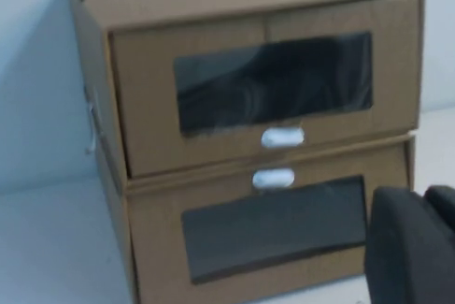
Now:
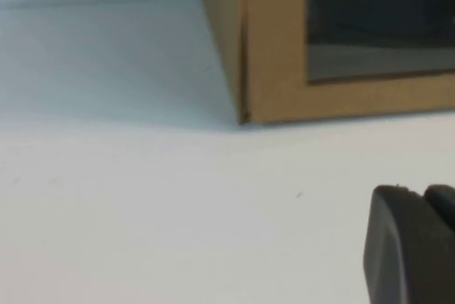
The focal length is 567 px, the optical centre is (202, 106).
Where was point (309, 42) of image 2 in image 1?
[188, 249]
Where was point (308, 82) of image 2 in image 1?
[193, 281]
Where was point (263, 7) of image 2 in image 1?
[146, 228]
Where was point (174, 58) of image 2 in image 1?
[76, 252]
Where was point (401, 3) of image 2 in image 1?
[260, 207]
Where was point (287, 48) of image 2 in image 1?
[172, 257]
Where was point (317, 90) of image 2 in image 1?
[202, 287]
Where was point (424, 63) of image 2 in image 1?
[287, 250]
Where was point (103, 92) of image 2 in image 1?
[9, 303]
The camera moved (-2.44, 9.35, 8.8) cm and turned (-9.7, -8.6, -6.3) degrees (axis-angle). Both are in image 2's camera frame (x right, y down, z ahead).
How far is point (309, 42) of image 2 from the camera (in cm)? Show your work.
Same point in image 1: (188, 249)
Lens distortion: small
Without the rotation = (188, 249) rotated by (9.7, 8.6, 6.3) degrees = (263, 153)
Parallax in y = 153 − 42 = 111 px
Pixels from centre = 153 − 106 = 47 px
Depth = (focal length × move down − pixels from centre × move ahead) ÷ parallax = (567 × 9.35 − 47 × 8.8) ÷ 111 = (5301.45 − 413.6) ÷ 111 = 4887.85 ÷ 111 = 44.0 cm
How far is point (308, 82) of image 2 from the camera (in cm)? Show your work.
Same point in image 1: (193, 281)
Lens distortion: small
Without the rotation = (193, 281) rotated by (9.7, 8.6, 6.3) degrees = (264, 184)
Parallax in y = 184 − 82 = 102 px
Pixels from centre = 184 − 106 = 78 px
Depth = (focal length × move down − pixels from centre × move ahead) ÷ parallax = (567 × 9.35 − 78 × 8.8) ÷ 102 = (5301.45 − 686.4) ÷ 102 = 4615.05 ÷ 102 = 45.2 cm
